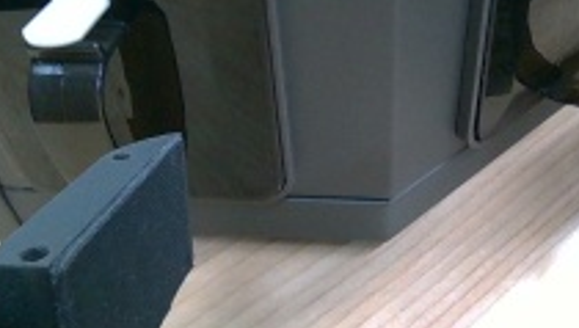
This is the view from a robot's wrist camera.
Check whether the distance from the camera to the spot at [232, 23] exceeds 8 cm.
yes
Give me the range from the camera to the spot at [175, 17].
14.9 cm
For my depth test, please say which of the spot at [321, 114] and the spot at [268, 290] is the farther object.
the spot at [268, 290]
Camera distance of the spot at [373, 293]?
20.1 cm
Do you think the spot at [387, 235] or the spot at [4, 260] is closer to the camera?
the spot at [4, 260]
